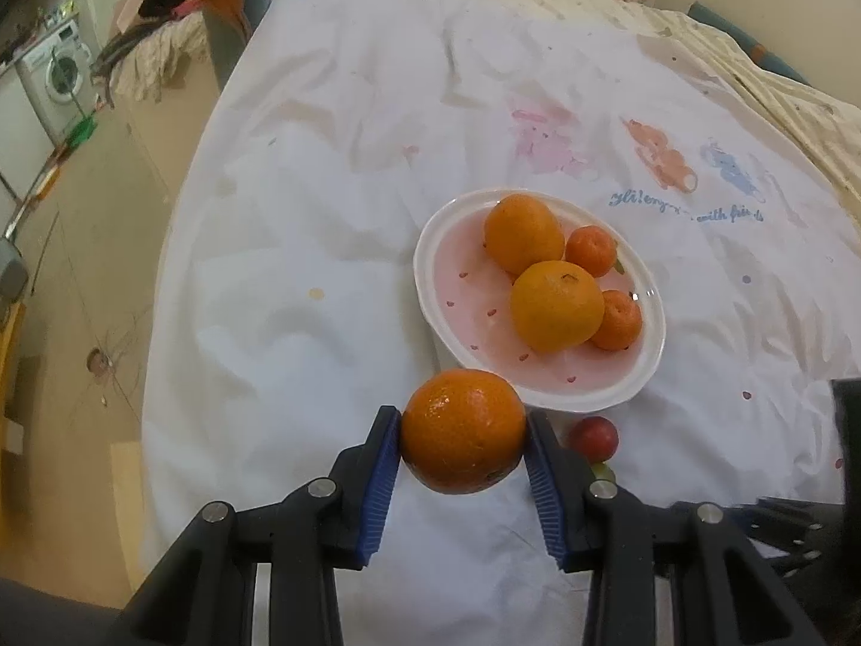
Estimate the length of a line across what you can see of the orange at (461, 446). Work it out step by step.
True span ≈ 4.0 cm
Opposite edges: (459, 493), (466, 368)
Span in the image = sqrt((466 - 459)^2 + (493 - 368)^2) = 125 px
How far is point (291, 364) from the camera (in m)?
0.20
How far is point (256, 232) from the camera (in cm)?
23.9
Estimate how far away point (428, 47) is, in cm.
41.8
